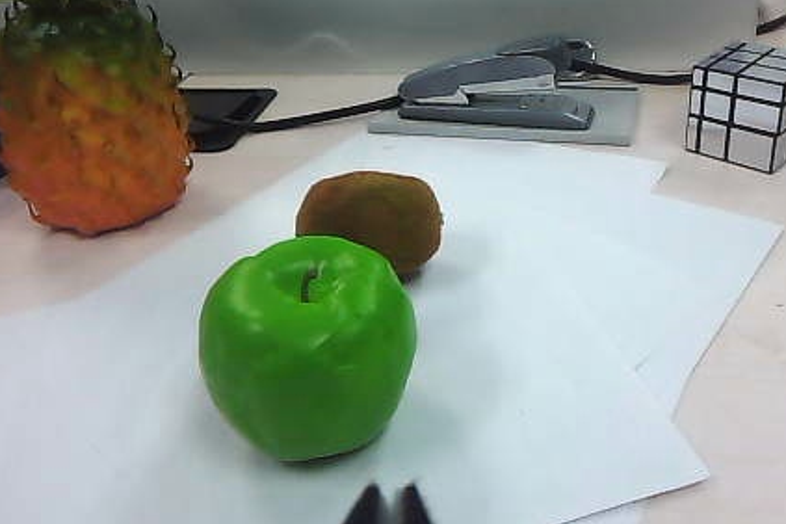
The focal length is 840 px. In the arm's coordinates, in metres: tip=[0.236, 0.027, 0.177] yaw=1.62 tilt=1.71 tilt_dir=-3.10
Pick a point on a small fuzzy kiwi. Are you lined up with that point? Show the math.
Small fuzzy kiwi: at (370, 222)
Spot straight below the gripper: below the image
Gap right in the image ≈ -0.048 m
Gap up in the image ≈ 0.275 m
Image right, in the arm's axes = (cos(yaw), sin(yaw)) = (cos(1.62), sin(1.62)) = (-0.049, 0.999)
Image up, in the arm's axes = (-sin(yaw), cos(yaw)) = (-0.999, -0.049)
Move = gap right × image right + gap up × image up = -0.048 × (-0.049, 0.999) + 0.275 × (-0.999, -0.049) = (-0.272, -0.061) m
Goal = tip + move = (0.236, 0.027) + (-0.272, -0.061) = (-0.036, -0.034) m
Distance to move = √((-0.272)² + (-0.061)²) = 0.279 m
Lined up (within 0.02 m)? 0.279 ≥ 0.02, so no
